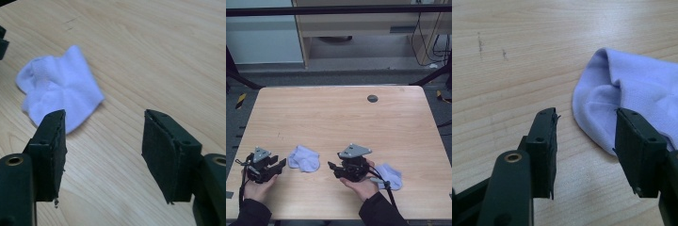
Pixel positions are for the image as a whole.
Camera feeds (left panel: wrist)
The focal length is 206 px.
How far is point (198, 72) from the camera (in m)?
0.245
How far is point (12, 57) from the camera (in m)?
0.289
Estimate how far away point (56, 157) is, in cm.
8.0
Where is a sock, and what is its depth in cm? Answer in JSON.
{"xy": [59, 92], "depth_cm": 22.0}
